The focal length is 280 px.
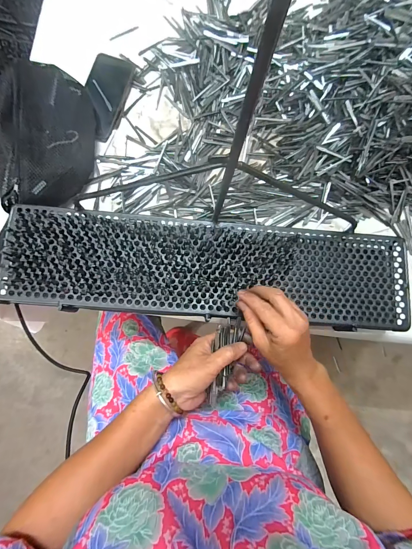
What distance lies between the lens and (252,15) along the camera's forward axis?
57.8 centimetres

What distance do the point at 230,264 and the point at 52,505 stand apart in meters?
0.35

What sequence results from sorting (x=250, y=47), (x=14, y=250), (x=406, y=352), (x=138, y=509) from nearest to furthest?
(x=138, y=509), (x=14, y=250), (x=250, y=47), (x=406, y=352)

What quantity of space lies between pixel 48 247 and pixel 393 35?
677mm

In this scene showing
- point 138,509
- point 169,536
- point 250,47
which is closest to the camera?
point 169,536

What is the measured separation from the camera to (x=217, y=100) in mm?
536

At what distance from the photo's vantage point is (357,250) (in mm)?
438

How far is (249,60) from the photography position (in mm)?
546

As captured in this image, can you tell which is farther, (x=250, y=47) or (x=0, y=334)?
(x=0, y=334)

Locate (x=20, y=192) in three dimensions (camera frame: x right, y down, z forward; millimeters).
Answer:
(-292, -130, 432)

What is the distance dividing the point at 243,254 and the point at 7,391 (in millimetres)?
1048

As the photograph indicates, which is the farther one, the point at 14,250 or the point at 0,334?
the point at 0,334

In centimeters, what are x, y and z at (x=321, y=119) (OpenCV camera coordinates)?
(21.3, -28.8, 51.1)

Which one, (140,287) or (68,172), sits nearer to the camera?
(140,287)

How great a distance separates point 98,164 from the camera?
50.2cm

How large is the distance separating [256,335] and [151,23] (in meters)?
0.66

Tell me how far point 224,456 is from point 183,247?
280 millimetres

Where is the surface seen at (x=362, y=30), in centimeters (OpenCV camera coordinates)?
(28.3, -44.4, 49.8)

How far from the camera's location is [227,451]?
1.121ft

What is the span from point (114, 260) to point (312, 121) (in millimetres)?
441

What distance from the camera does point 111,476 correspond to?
306 mm

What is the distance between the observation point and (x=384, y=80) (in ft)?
1.56

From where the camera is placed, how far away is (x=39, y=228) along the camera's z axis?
1.331 feet
